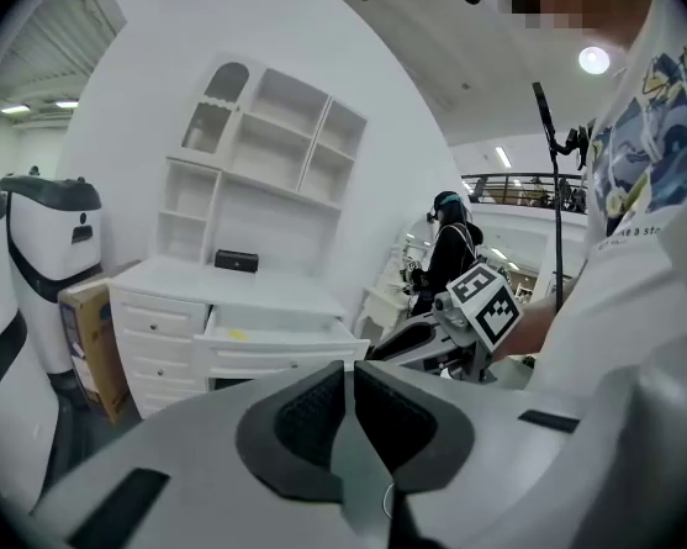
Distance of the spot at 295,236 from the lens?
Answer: 120.7 cm
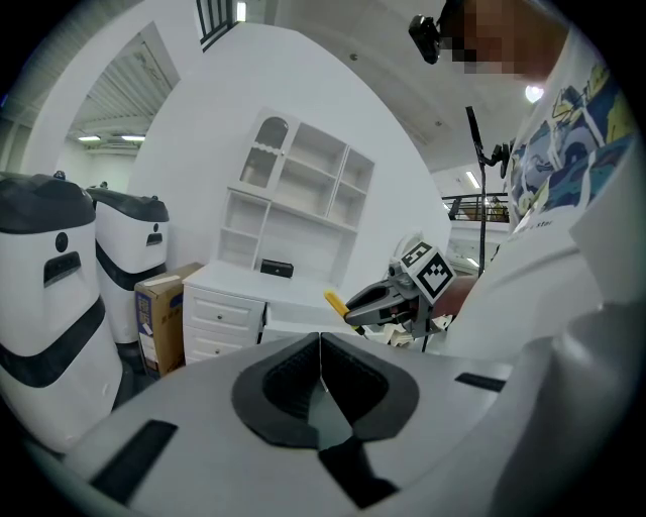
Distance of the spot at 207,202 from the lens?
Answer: 95.9 cm
